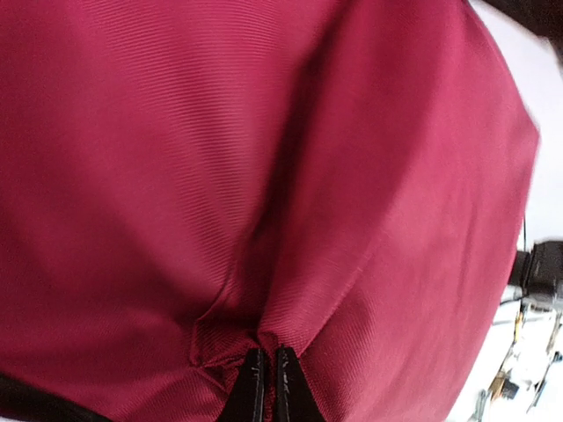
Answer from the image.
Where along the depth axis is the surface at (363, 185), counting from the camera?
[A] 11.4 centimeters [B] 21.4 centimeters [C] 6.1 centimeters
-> A
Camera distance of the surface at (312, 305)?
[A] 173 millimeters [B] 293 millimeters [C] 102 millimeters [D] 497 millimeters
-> C
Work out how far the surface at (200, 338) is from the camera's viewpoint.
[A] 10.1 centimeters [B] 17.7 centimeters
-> A
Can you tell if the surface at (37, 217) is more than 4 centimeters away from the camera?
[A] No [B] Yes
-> B
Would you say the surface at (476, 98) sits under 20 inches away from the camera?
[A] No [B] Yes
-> B
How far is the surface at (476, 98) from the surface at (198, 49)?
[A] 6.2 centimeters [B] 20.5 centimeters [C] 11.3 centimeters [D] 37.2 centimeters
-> B
